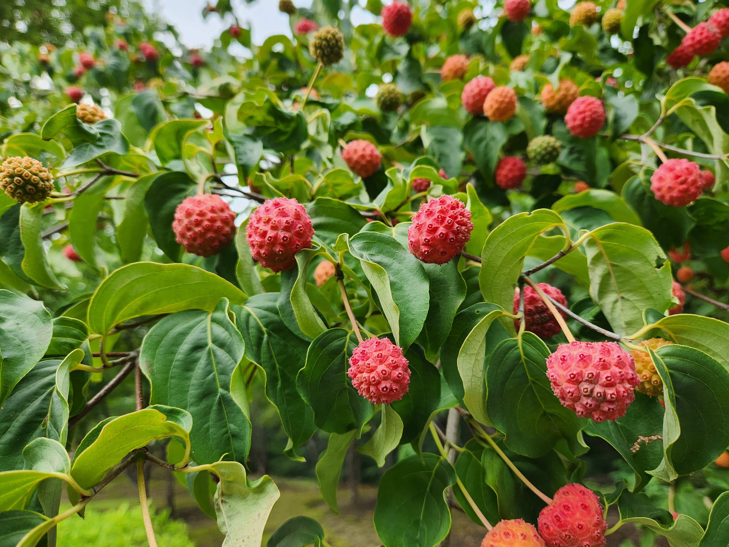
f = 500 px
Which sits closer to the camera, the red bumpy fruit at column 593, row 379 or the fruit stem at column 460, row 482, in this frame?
the red bumpy fruit
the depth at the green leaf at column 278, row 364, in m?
about 0.162 m
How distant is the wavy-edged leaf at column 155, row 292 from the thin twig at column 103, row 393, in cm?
about 3.9 cm
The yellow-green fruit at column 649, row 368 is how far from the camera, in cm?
about 15.0 cm
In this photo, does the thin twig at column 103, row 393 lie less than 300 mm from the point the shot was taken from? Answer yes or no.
yes
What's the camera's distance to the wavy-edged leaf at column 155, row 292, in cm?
about 16.1 cm
